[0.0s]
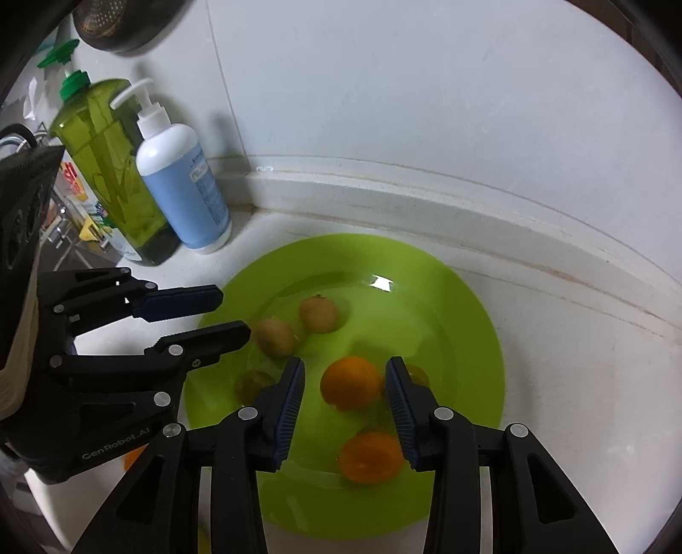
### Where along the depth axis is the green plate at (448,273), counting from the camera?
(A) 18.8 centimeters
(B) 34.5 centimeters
A

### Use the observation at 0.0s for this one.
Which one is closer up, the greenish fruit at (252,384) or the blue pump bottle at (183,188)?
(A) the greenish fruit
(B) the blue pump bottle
A

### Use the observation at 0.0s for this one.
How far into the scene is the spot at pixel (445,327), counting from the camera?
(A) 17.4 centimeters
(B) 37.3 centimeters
A

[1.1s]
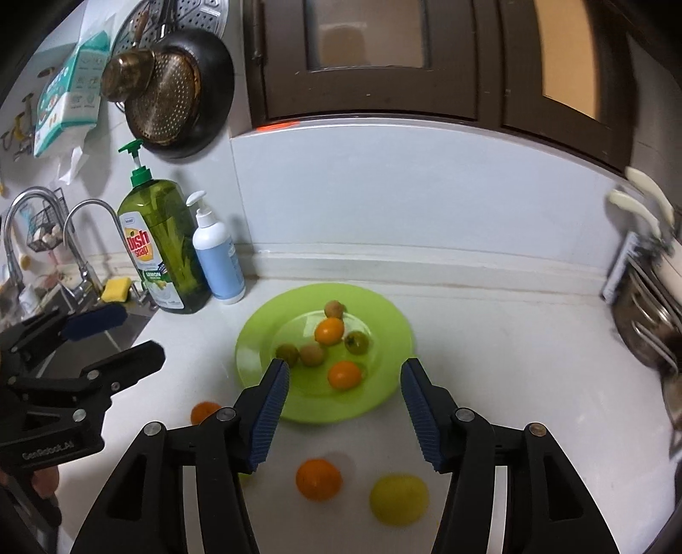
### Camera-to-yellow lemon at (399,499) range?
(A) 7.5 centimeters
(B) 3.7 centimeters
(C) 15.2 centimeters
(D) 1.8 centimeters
C

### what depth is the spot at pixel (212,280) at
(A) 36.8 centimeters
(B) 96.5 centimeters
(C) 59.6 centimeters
A

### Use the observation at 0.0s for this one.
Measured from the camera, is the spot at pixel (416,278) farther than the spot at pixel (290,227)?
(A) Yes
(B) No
B

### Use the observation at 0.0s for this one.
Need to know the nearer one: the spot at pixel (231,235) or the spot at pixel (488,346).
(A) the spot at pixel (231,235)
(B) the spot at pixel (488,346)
B

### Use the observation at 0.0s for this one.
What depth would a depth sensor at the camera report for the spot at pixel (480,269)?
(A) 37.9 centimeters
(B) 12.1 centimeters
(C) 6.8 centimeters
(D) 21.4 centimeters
D

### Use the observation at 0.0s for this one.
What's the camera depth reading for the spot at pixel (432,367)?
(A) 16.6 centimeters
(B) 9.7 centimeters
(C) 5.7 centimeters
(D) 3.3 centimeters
A

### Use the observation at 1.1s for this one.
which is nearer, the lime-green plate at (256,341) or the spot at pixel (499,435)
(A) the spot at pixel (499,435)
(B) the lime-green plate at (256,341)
A

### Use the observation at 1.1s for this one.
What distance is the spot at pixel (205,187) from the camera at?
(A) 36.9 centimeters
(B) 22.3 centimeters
A

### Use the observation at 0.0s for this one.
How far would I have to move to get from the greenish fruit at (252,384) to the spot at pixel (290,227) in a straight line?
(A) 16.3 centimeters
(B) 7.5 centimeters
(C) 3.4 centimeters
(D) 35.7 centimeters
A

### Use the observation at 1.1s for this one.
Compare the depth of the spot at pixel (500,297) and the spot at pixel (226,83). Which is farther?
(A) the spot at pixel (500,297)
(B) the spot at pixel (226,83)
A

